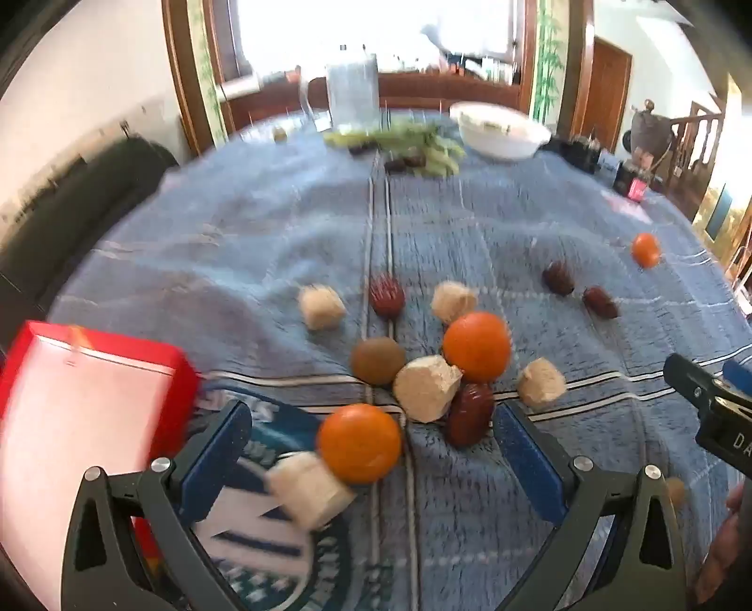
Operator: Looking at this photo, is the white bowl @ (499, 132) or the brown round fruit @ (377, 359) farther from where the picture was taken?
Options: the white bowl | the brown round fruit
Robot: the white bowl
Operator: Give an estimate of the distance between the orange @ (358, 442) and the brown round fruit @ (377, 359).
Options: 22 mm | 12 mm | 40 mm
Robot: 40 mm
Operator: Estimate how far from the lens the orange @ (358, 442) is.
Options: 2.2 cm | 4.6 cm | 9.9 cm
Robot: 9.9 cm
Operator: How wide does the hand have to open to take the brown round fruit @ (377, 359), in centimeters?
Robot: 2.2 cm
